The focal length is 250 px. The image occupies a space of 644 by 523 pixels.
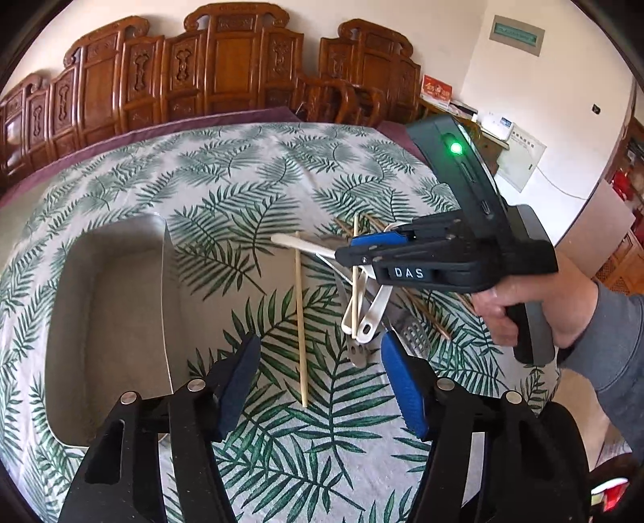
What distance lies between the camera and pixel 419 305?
25.2 cm

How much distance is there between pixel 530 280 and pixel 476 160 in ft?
0.25

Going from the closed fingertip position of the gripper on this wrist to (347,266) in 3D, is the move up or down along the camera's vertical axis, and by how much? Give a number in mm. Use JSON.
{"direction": "up", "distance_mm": 42}

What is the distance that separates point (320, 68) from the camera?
978mm

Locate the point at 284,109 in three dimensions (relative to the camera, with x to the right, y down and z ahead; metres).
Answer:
(-0.184, -0.811, 1.019)

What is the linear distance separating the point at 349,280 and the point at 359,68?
140.7 centimetres

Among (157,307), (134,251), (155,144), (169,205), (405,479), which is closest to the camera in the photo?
(405,479)

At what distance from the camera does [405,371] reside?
0.08 m

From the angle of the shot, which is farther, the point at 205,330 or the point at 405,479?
the point at 205,330

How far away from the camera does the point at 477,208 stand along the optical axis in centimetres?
11.3

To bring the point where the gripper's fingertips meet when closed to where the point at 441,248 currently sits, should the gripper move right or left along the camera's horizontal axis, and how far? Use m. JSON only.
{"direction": "right", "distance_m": 0.075}

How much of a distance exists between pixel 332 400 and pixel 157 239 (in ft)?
0.77

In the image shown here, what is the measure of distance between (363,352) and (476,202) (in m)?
0.15

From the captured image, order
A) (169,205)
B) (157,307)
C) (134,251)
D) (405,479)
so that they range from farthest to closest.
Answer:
(169,205) > (134,251) > (157,307) > (405,479)

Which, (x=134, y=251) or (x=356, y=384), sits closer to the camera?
(x=356, y=384)

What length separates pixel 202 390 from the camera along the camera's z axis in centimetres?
6.8

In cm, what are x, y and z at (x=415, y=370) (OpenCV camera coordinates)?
(3.3, 3.4, 7.8)

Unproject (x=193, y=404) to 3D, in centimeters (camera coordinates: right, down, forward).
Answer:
(-4.0, 4.1, 6.2)

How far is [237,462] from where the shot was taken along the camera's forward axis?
13.2 cm

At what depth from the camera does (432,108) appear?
1163 millimetres

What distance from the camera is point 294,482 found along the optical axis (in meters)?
0.13

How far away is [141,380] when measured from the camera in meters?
0.15

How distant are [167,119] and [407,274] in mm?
1279

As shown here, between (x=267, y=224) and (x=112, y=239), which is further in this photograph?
(x=267, y=224)

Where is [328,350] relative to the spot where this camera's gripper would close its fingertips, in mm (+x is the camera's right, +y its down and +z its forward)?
(6, 31, 75)

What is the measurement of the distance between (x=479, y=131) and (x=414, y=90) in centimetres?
57.6

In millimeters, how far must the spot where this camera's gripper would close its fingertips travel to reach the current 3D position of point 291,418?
84
